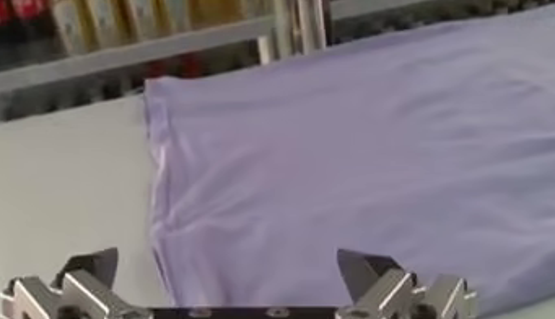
> Of the point at (314,34) and the point at (168,70), which lies nearer to the camera?
The point at (314,34)
> Need to know the nearer one: the point at (117,199) or the point at (539,39).
The point at (117,199)
> Which one is deeper in the image, the point at (300,178) or the point at (454,256)?
The point at (300,178)
> how far between the point at (300,178) and the point at (117,199)
Measure in centimetres.
~13.2 centimeters
> camera to the point at (510,284) distance pls
Measure in centimetres.
~27.0 centimeters
> Estimate the true distance between the point at (168,70) and the point at (510,284). Measure in centimetres.
~107.1 centimeters
